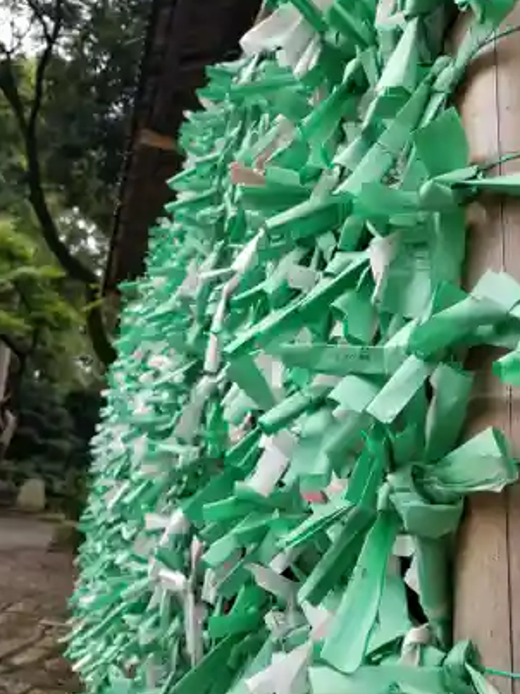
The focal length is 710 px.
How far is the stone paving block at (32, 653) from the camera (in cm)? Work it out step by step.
Edges: (11, 664), (48, 647)
Physical span ≈ 24.6 cm
Apparent span = √((48 - 11)² + (664 - 647)²) = 41 px
Depth = focal length × physical span / apparent span = 710 × 24.6 / 41 = 426.0 cm
